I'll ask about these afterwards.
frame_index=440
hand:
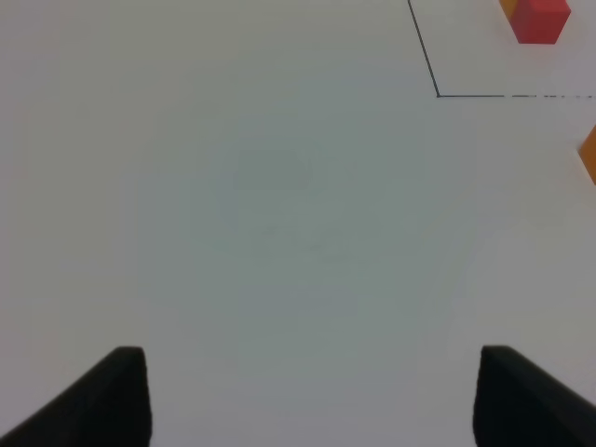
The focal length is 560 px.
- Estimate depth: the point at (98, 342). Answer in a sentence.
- Looking through the camera, the point at (98, 342) is about 14.1 in away.
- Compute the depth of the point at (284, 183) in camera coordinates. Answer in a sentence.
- From the lens, the point at (284, 183) is about 18.0 in away.
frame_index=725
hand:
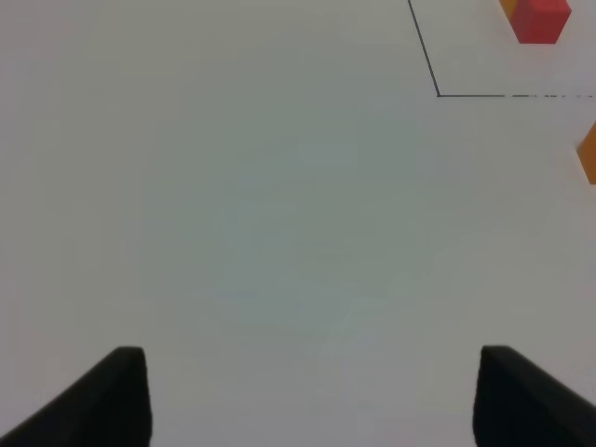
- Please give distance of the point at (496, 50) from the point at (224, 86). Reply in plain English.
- Straight-line distance, the point at (496, 50) to the point at (224, 86): 11.4 in.
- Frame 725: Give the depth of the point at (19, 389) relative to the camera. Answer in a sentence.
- The point at (19, 389) has a depth from the camera of 13.2 in.
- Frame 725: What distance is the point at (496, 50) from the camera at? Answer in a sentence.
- Along the camera's viewing axis, the point at (496, 50) is 23.6 in out.
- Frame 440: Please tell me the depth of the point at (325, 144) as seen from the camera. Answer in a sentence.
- The camera sees the point at (325, 144) at a depth of 19.2 in.
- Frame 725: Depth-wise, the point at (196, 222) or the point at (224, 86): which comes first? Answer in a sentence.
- Of the point at (196, 222) and the point at (224, 86), the shallower in depth is the point at (196, 222).
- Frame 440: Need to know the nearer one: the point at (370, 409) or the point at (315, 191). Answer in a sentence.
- Looking at the point at (370, 409) and the point at (315, 191), the camera sits closer to the point at (370, 409).
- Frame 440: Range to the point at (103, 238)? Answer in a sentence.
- As far as I can tell, the point at (103, 238) is 16.1 in from the camera.
